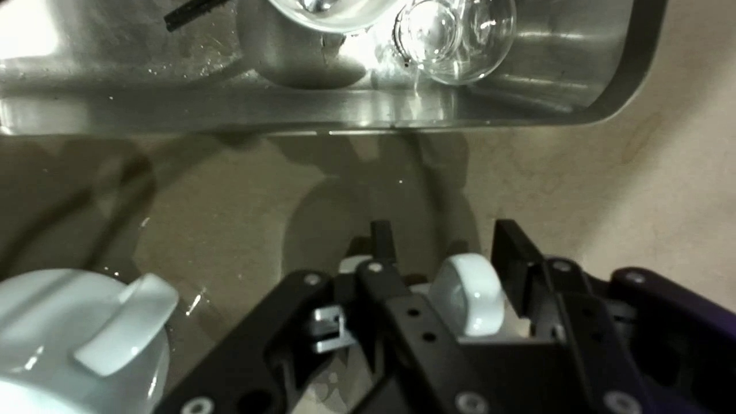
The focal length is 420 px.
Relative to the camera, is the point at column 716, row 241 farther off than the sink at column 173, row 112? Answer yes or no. No
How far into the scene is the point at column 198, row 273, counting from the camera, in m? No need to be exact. 0.19m
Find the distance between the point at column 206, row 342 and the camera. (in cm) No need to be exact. 20cm
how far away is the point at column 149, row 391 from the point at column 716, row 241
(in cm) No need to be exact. 28cm
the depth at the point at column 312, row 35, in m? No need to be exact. 0.34m
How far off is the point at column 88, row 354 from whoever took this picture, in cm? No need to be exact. 12cm
